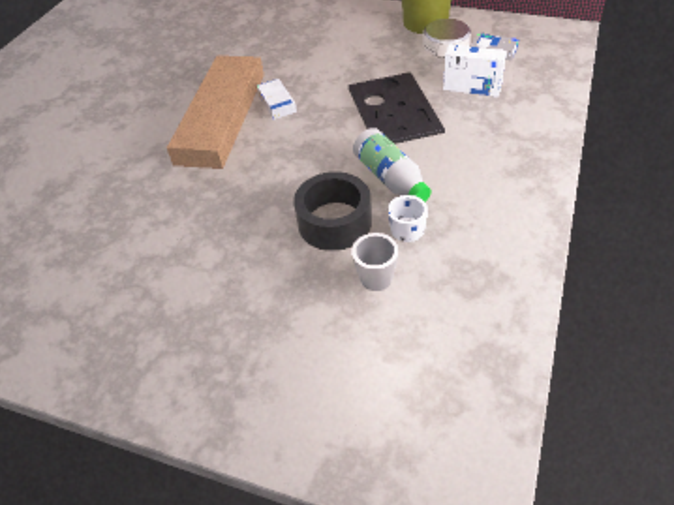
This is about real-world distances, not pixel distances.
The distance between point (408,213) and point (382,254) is 3.7 inches.
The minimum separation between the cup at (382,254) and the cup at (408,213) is 1.6 inches.
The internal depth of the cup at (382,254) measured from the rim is 2.0 inches.
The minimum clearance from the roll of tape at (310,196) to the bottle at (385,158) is 1.4 inches.
